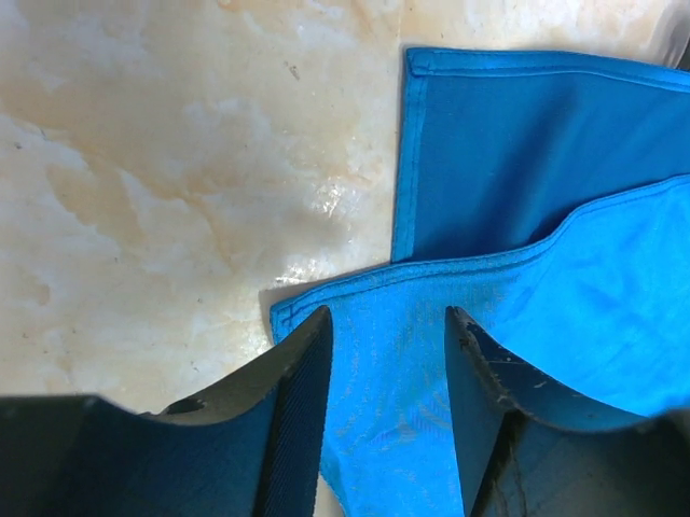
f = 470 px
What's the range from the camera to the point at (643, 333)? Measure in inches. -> It's roughly 11.5 inches from the lens.
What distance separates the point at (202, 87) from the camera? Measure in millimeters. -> Around 139 millimeters.
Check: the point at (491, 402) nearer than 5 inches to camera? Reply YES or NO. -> YES
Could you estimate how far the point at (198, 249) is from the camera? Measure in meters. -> Looks like 0.155 meters.
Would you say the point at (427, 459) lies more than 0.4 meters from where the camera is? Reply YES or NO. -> NO
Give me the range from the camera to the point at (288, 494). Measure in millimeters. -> Depth: 84 millimeters.
